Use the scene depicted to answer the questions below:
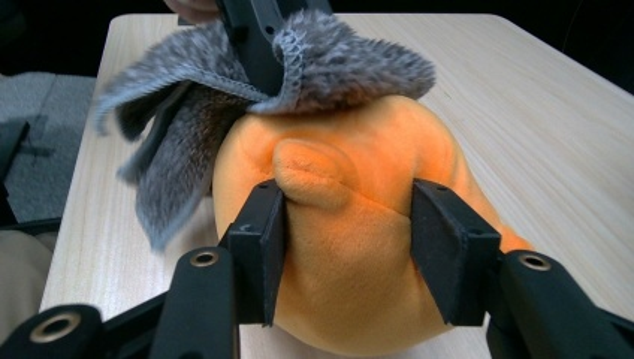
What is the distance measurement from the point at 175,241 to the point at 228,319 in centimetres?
16.6

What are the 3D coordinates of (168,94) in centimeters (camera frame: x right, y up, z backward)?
(-5.8, 3.3, -12.7)

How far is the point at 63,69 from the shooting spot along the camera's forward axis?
45.40 inches

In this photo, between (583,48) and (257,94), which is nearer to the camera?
(257,94)

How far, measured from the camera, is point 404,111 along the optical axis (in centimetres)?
10.3

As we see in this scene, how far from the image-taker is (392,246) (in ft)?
0.302

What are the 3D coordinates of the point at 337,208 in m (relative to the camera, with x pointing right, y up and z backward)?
(0.006, -0.008, -0.089)

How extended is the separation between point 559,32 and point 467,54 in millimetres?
1182

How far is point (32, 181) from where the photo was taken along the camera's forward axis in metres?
1.014

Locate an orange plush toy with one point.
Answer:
(352, 225)

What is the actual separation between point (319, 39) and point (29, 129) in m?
1.500

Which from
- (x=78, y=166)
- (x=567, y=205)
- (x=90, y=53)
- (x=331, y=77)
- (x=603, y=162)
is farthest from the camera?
(x=90, y=53)

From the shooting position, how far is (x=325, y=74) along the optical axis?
86mm

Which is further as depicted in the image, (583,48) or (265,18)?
(583,48)

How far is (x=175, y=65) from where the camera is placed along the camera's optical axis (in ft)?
0.365

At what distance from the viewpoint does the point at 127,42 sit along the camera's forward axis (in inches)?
14.05

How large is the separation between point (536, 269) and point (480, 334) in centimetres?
14.5

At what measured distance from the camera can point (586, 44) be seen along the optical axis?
1237mm
